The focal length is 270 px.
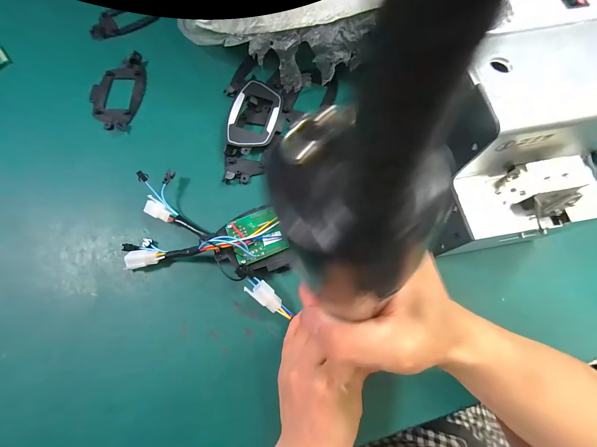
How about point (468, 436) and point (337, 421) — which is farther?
point (468, 436)

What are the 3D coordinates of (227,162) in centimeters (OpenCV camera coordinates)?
(-8.7, -7.5, 32.6)

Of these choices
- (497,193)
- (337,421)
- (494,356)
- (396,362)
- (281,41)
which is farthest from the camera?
(281,41)

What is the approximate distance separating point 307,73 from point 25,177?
52.3cm

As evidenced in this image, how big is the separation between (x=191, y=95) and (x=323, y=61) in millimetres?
189

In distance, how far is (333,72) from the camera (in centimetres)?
31.9

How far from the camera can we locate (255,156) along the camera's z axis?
333mm

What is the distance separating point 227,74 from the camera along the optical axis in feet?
1.244

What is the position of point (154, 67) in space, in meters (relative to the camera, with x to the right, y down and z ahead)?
(-0.206, -0.224, 0.380)

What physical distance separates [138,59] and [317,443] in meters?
0.498

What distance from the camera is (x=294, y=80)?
13.80 inches

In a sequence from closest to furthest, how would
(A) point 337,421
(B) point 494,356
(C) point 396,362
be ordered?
(C) point 396,362 → (B) point 494,356 → (A) point 337,421

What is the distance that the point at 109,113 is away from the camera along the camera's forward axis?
1.154ft

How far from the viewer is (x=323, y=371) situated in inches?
7.56

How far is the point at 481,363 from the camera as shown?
0.493 ft

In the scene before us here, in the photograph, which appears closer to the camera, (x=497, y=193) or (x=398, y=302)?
(x=398, y=302)

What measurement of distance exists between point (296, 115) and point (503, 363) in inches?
12.83

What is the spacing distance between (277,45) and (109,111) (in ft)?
0.777

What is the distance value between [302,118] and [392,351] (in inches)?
12.16

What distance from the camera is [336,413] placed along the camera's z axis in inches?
7.54

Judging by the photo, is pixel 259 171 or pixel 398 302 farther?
pixel 259 171

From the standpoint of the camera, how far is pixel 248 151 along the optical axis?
0.326m

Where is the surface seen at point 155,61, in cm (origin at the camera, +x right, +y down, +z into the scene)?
(-20.7, -23.4, 38.3)
